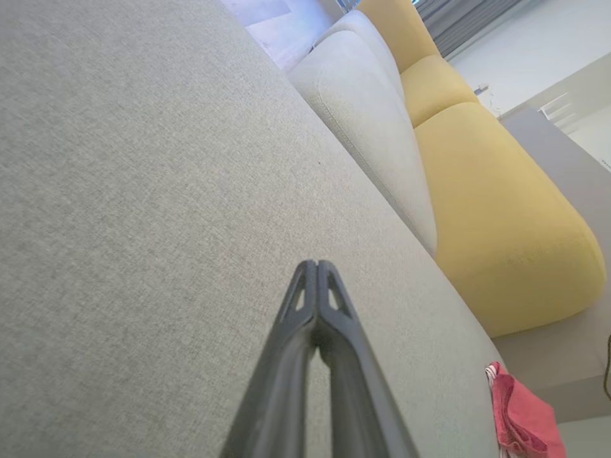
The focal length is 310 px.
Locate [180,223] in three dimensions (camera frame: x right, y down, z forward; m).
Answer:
(-0.072, -0.003, 0.179)

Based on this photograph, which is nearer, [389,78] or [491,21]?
[389,78]

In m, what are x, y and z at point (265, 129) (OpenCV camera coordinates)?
(-0.038, -0.094, 0.289)

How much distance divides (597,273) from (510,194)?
273 mm

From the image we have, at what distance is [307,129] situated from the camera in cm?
36.9

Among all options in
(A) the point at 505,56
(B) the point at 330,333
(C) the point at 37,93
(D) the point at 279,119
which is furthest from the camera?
(A) the point at 505,56

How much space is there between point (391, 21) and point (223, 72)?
2.48 m

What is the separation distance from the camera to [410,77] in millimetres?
2048

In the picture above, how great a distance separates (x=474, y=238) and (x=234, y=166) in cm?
77.2

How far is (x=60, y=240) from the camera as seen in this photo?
5.28 inches

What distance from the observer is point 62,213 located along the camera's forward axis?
5.43 inches

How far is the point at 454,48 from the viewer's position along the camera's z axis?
290.1 cm

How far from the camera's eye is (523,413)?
1.427 ft

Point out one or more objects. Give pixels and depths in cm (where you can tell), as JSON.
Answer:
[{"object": "garment", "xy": [521, 416], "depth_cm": 43.1}, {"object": "cable", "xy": [608, 364]}]

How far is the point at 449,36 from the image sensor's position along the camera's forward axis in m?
2.88

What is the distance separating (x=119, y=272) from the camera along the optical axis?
0.15 m

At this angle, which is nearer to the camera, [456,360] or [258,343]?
[258,343]

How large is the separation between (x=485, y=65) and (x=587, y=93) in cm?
88.4
